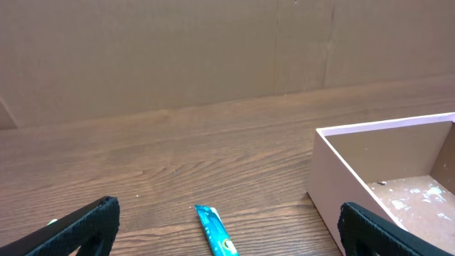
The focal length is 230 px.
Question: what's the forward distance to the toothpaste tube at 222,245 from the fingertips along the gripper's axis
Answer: ~3.6 in.

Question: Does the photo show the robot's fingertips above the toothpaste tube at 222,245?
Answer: Yes.

